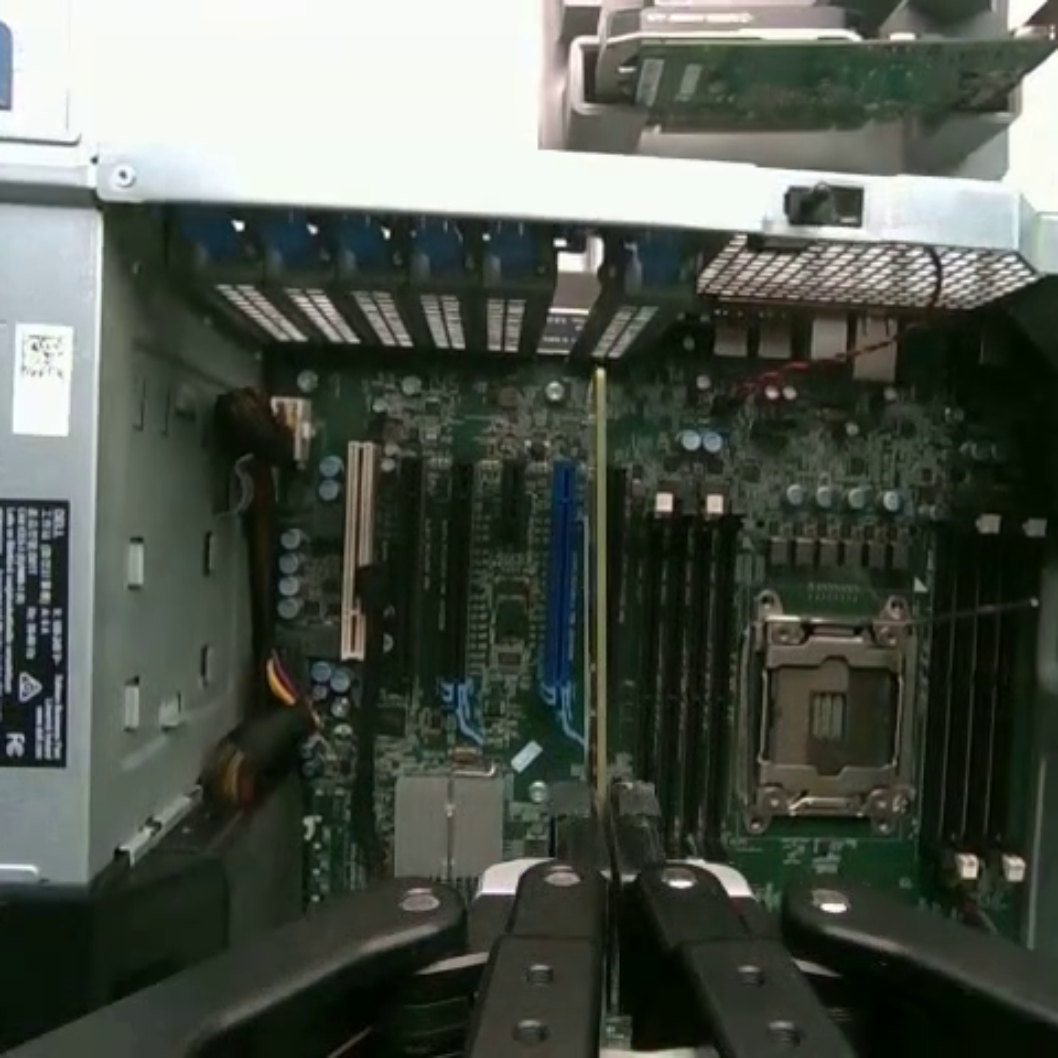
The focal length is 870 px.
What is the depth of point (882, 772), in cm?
36.6
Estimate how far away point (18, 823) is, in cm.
20.7
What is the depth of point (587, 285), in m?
0.26
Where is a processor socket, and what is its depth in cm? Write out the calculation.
Location: (829, 695)
Edges: (828, 618), (828, 816)
Apparent size = 816 - 618 = 198 px
Physical size ≈ 8.4 cm
Depth = focal length * physical size / apparent size = 870 * 8.4 / 198 = 36.9 cm
